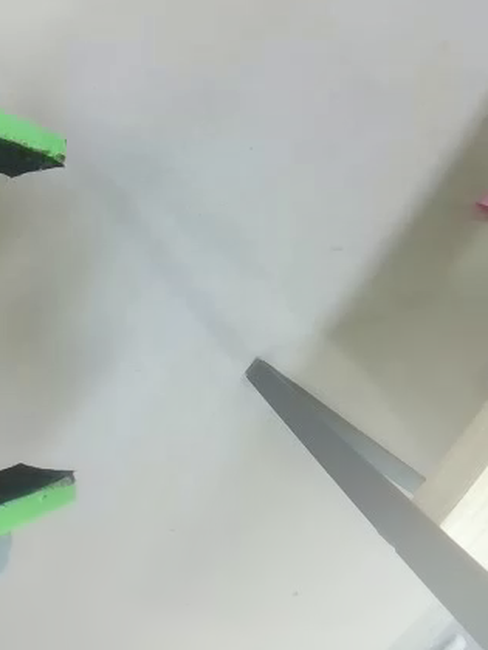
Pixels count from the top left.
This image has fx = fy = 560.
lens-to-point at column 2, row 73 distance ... 9 in.
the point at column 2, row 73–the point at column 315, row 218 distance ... 6 in.
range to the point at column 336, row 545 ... 12 in.
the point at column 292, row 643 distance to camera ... 12 in.
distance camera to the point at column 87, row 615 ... 11 in.
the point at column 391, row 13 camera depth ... 10 in.
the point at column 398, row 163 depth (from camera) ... 11 in.
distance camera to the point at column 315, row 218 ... 10 in.
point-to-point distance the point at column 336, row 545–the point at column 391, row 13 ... 12 in.
